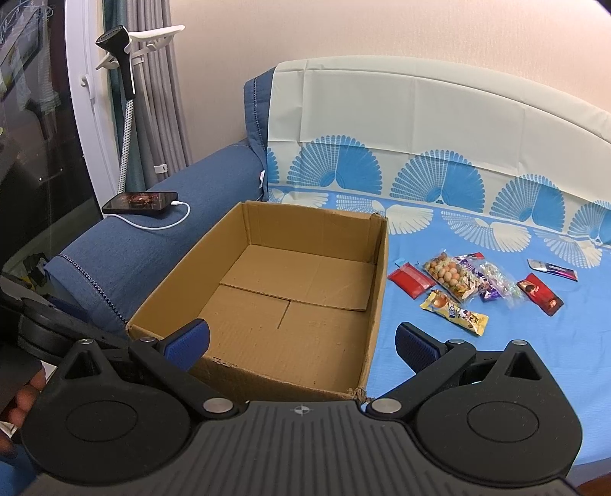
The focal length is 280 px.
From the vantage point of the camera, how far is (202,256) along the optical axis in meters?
0.45

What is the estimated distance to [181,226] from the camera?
0.50 metres

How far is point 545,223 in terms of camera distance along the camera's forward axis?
0.62 m

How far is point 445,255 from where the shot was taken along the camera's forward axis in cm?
55.1

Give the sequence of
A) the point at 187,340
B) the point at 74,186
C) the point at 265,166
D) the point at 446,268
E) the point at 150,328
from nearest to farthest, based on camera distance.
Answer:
the point at 187,340 → the point at 150,328 → the point at 446,268 → the point at 265,166 → the point at 74,186

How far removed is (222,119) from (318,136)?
1.669 ft

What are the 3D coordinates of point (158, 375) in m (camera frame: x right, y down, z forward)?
(-0.040, 0.033, 0.067)

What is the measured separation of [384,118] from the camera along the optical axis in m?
0.68

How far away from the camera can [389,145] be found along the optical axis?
27.91 inches

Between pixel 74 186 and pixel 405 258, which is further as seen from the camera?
pixel 74 186

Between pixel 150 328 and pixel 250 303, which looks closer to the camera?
pixel 150 328

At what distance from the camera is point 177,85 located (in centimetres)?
96.8

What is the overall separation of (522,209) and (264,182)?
770mm

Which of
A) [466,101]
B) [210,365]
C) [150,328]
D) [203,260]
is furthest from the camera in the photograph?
[466,101]

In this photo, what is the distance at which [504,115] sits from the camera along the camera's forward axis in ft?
1.84

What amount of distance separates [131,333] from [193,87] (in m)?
1.08

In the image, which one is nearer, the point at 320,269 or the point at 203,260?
the point at 203,260

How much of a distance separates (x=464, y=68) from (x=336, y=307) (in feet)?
2.32

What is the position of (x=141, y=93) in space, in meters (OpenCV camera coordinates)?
(-0.526, -0.527, 0.710)

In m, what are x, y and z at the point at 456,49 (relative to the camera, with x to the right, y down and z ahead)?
(0.473, -0.634, 0.612)

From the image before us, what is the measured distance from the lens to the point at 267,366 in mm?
369

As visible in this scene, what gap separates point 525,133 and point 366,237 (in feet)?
1.91

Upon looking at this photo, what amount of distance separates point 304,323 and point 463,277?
1.061ft
